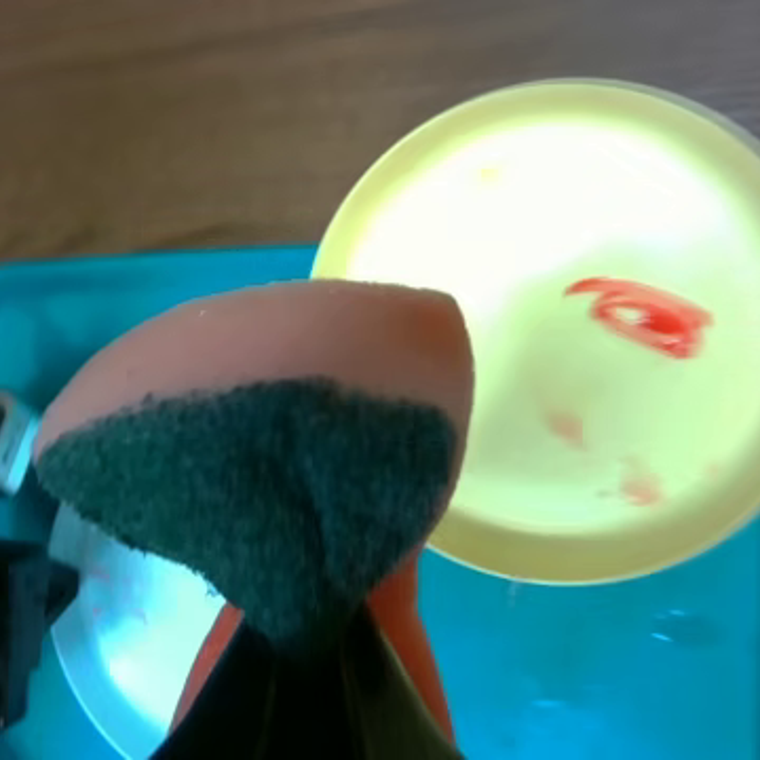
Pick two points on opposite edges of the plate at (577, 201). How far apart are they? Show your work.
Physical size: about 18.6 cm
Opposite edges: (498, 91), (700, 549)
Size in pixels = sqrt((700 - 498)^2 + (549 - 91)^2) = 501 px
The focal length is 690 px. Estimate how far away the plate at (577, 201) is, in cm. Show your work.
Depth = focal length * physical size / size in pixels = 690 * 18.6 / 501 = 25.6 cm
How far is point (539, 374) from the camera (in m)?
0.271
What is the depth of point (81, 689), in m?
0.360
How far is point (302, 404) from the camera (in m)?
0.077
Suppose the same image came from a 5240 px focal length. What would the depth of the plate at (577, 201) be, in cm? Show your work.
Depth = focal length * physical size / size in pixels = 5240 * 18.6 / 501 = 194.5 cm
